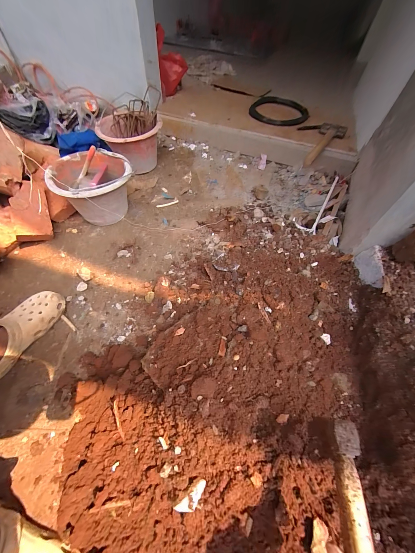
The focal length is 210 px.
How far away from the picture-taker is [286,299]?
48.6cm

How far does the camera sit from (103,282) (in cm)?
64.5

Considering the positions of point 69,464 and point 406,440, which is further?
point 69,464

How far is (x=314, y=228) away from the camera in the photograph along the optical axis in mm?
749

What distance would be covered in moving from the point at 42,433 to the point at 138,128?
1.011 metres

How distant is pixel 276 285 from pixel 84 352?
1.616 ft

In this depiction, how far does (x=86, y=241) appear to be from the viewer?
731 millimetres

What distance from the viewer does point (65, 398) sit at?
1.533ft

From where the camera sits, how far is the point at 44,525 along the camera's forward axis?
36.0 centimetres

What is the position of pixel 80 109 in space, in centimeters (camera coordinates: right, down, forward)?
(-52.2, -68.5, 88.0)

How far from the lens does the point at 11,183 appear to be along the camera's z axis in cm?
66.8

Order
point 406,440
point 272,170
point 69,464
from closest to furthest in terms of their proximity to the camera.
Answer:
point 406,440 → point 69,464 → point 272,170

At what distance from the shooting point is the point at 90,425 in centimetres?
40.7

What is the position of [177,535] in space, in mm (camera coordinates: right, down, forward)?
(-42, 361, 299)

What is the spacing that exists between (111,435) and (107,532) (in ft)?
0.413

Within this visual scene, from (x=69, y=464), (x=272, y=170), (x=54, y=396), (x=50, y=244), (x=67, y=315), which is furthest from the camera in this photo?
(x=272, y=170)

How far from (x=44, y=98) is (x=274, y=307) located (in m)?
1.174

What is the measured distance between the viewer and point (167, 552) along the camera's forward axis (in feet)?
0.975

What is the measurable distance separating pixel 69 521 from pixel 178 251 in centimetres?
60.2

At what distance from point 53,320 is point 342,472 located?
64.3 centimetres

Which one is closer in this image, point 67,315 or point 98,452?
point 98,452

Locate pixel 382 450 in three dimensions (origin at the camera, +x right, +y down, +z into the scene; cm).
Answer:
(28.3, 28.2, 34.7)

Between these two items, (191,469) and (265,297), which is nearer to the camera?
(191,469)
